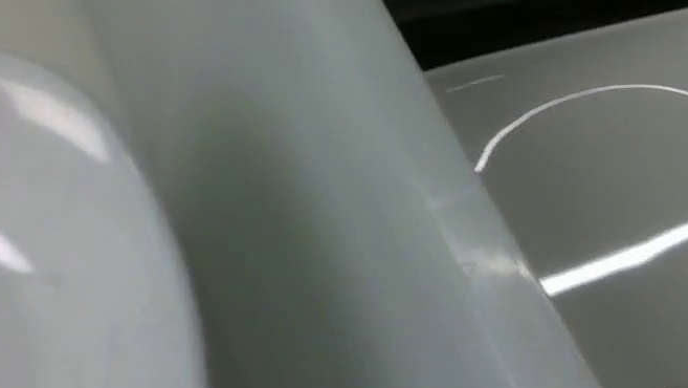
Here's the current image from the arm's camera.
**Question:** From the camera's point of view, is the spot at (323, 217) or the spot at (563, 142) farther away?
**Answer:** The spot at (563, 142)

**Question:** How far does the spot at (416, 42) lie from the point of view of this shot, in centimeters? Round it.
**Answer:** 42 centimeters

**Question:** quick q: the spot at (283, 116) farther from cam than the spot at (434, 147)? Return a boolean.
**Answer:** True

**Question:** Need to know if the spot at (109, 129) is further from the camera than the spot at (174, 113). Return a boolean.
**Answer:** False

